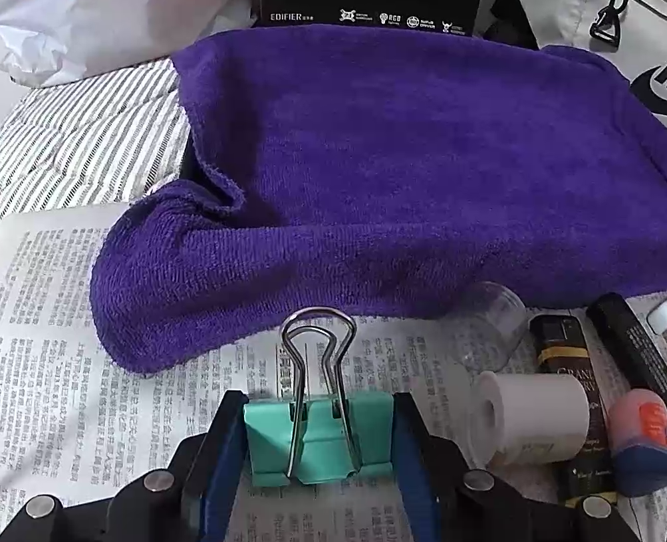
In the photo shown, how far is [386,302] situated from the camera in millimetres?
139

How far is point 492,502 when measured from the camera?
6.5cm

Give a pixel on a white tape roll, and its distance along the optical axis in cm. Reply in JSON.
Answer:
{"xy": [534, 416], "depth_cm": 9.8}

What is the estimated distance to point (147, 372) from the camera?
12.5 cm

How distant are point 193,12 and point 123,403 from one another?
305 millimetres

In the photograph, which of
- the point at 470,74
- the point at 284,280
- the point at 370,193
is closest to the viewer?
the point at 284,280

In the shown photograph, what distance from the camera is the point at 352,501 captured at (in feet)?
0.344

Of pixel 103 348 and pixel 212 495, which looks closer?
pixel 212 495

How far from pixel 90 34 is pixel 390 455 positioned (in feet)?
1.146

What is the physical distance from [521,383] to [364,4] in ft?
1.180

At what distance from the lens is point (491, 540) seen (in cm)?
5.5

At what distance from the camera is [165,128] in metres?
0.225

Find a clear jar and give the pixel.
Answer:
[493, 317]

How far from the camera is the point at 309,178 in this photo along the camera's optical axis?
18.8 cm

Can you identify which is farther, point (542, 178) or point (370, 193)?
point (542, 178)

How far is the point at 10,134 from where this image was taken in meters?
0.233

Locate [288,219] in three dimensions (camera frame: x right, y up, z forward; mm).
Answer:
(-19, 22, 169)

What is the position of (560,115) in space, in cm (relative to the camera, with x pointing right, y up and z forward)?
(17.4, 12.2, 26.3)

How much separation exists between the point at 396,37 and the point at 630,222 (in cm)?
19.7

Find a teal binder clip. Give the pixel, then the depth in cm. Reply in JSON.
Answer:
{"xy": [316, 439], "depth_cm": 10.4}
